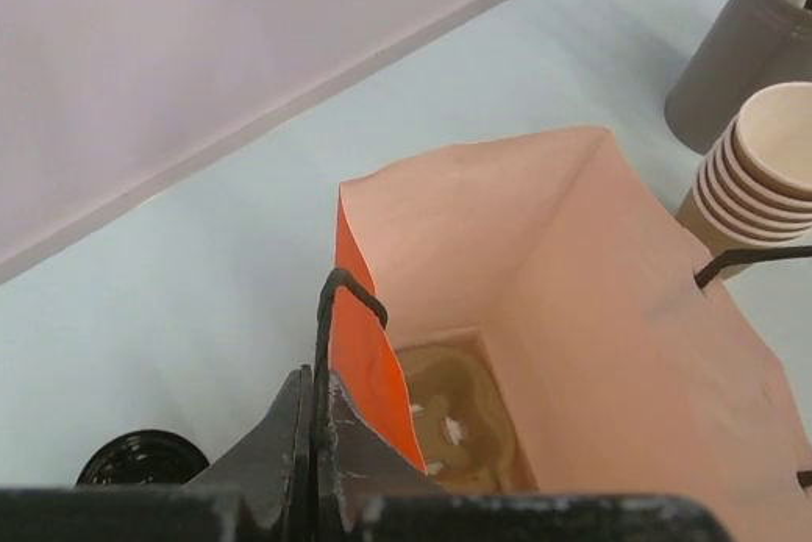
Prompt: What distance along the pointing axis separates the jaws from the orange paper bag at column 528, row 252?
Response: Close to 0.137 metres.

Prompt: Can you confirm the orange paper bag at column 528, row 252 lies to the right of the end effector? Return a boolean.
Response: true

